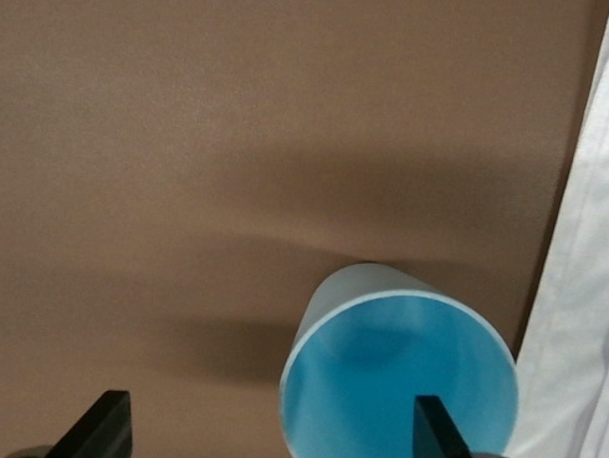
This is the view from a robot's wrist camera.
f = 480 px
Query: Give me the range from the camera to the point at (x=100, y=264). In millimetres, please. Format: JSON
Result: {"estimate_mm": 228}
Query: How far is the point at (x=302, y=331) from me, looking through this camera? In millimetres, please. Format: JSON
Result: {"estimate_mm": 156}
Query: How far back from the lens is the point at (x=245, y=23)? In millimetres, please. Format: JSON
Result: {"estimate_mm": 212}
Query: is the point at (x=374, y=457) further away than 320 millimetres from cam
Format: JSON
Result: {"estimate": false}
